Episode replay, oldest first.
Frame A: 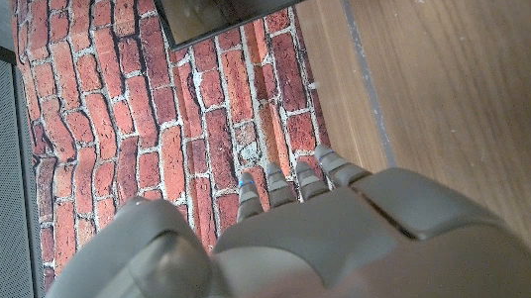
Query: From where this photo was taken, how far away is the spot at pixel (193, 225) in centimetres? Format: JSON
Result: {"answer_cm": 53.5}
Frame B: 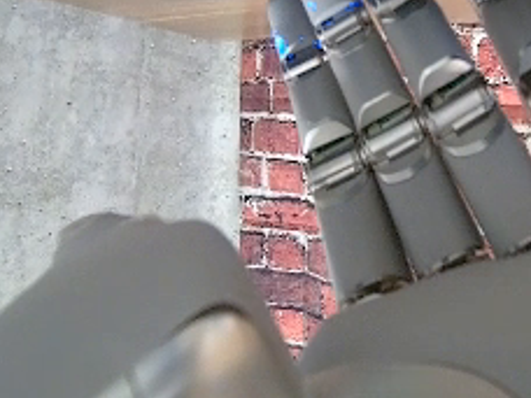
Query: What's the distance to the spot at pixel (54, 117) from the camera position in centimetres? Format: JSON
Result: {"answer_cm": 95.4}
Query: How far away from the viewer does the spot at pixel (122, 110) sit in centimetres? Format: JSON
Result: {"answer_cm": 102.5}
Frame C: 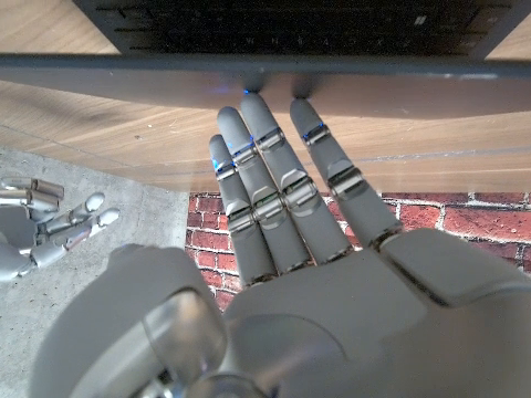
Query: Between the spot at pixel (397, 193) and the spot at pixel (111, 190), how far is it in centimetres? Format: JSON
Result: {"answer_cm": 93.2}
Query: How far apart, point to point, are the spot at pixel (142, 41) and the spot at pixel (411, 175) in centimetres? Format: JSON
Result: {"answer_cm": 49.7}
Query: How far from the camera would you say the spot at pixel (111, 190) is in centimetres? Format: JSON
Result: {"answer_cm": 89.0}
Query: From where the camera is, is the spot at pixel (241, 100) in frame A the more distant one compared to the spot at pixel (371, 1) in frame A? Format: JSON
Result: {"answer": true}
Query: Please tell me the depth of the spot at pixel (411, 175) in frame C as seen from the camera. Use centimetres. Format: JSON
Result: {"answer_cm": 49.6}
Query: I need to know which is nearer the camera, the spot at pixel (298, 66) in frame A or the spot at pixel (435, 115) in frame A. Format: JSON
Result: {"answer": "spot at pixel (435, 115) in frame A"}
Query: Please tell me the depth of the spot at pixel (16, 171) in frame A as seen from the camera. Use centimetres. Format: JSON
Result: {"answer_cm": 115.4}
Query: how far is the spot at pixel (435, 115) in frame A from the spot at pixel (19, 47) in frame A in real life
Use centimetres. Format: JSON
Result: {"answer_cm": 100.6}
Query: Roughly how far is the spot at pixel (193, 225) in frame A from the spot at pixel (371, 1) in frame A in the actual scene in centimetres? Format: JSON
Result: {"answer_cm": 52.2}
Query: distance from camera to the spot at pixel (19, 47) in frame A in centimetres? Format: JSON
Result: {"answer_cm": 62.7}
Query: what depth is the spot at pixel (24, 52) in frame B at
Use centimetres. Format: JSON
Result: {"answer_cm": 90.8}
